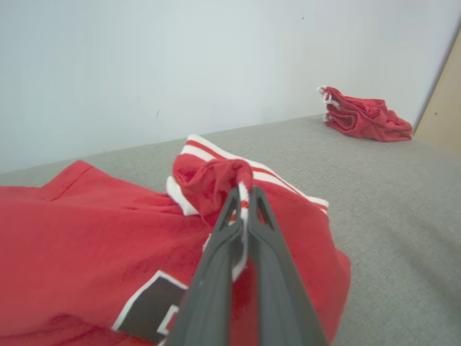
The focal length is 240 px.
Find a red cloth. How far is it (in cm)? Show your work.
Location: (361, 117)
Edge pixels: (327, 108), (412, 129)
Apparent size = √((412 − 327)² + (129 − 108)²) = 88 px
Real size ≈ 16.9 cm
Depth = focal length × real size / apparent size = 240 × 16.9 / 88 = 46.1 cm
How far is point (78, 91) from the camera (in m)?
0.43
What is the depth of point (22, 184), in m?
0.26
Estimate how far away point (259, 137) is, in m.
0.42
